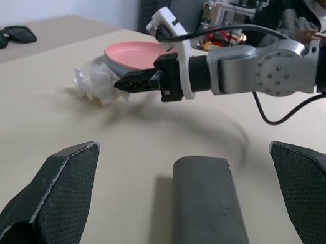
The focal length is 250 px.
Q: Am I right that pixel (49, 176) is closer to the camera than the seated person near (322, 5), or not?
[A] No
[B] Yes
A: [B]
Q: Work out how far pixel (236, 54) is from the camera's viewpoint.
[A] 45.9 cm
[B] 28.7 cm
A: [B]
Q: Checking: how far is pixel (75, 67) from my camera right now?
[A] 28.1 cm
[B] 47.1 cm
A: [B]
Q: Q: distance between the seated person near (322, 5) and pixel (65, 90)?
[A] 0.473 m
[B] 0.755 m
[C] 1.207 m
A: [C]
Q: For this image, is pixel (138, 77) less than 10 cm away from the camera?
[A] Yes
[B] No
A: [B]
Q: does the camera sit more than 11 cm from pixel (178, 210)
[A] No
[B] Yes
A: [B]
